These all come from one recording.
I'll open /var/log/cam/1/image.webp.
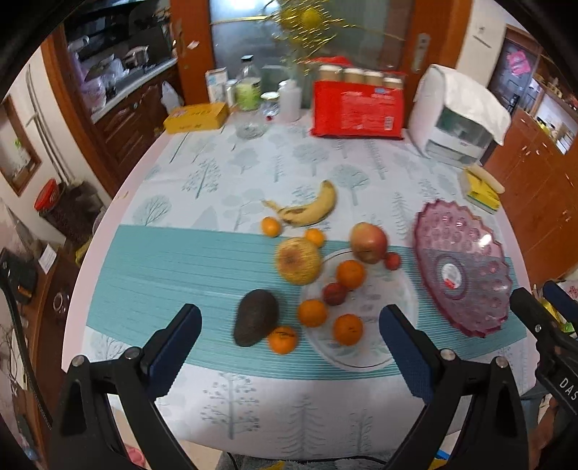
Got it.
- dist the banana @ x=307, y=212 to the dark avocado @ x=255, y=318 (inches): 7.9
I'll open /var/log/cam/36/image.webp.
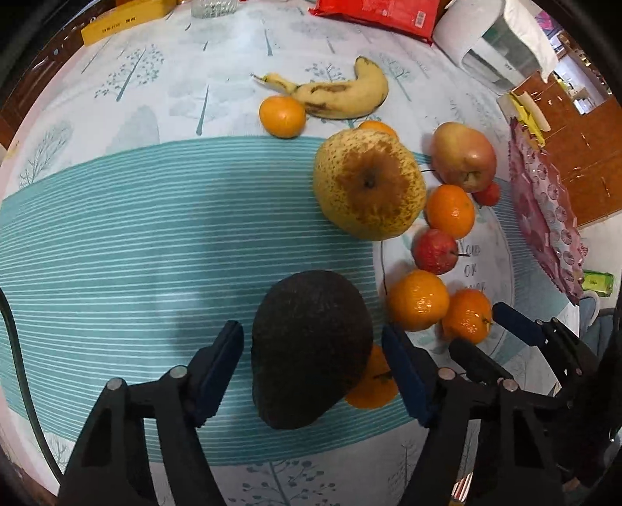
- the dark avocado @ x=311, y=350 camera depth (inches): 3.4
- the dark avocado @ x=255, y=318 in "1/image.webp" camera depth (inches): 10.4
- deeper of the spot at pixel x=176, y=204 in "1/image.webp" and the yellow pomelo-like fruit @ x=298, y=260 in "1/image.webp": spot at pixel x=176, y=204 in "1/image.webp"
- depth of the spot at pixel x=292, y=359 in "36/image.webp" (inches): 3.4
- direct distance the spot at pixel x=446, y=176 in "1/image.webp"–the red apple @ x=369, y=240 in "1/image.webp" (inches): 17.4
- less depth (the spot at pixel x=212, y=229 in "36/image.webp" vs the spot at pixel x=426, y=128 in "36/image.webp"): spot at pixel x=212, y=229 in "36/image.webp"
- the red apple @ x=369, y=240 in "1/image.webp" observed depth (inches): 12.8
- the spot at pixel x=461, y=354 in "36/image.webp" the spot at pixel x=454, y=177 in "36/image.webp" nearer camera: spot at pixel x=461, y=354 in "36/image.webp"
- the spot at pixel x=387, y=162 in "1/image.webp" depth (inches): 20.3
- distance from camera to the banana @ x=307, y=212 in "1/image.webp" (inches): 14.9
